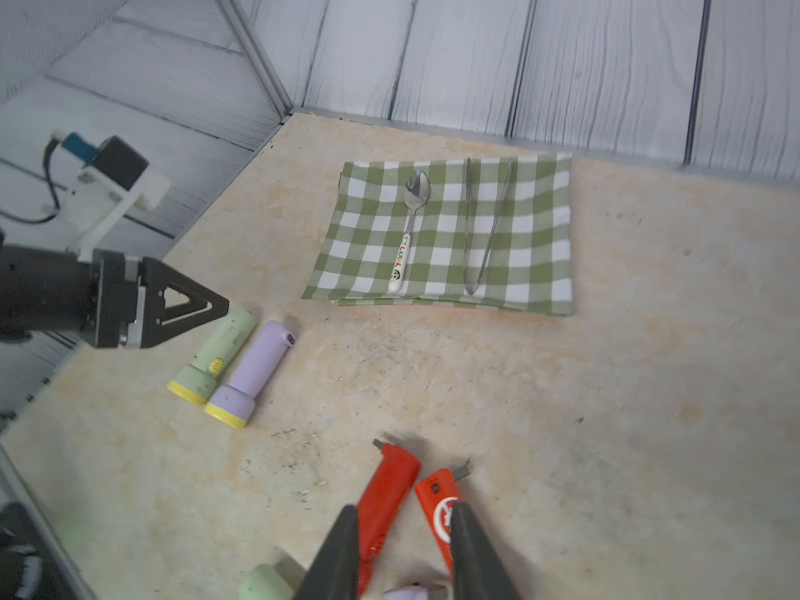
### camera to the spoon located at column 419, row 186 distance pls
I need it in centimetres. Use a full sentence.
From the viewpoint of this photo, the spoon located at column 419, row 186 is 44.9 cm away.

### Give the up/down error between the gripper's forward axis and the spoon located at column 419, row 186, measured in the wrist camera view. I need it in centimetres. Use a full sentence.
Measured in the wrist cam image, the spoon located at column 419, row 186's vertical distance from the end effector's aim line is 3.6 cm up.

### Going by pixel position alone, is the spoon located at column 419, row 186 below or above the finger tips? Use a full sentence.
In the image, the spoon located at column 419, row 186 is above the finger tips.

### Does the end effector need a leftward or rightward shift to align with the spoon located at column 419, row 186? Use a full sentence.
With respect to the fingers, the spoon located at column 419, row 186 is located on the right.

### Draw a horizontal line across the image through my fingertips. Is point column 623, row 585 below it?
Yes.

